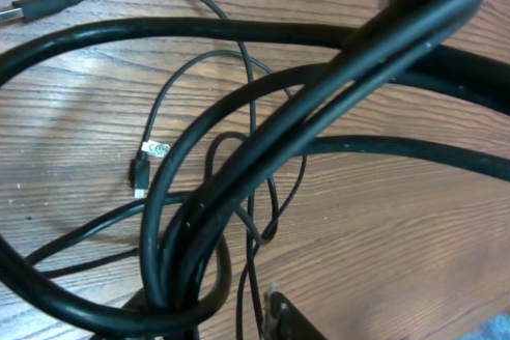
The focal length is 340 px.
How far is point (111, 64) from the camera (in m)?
0.221
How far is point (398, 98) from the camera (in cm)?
38.4
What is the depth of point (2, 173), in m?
0.202
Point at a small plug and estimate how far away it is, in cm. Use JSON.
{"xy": [139, 169], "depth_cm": 24.1}
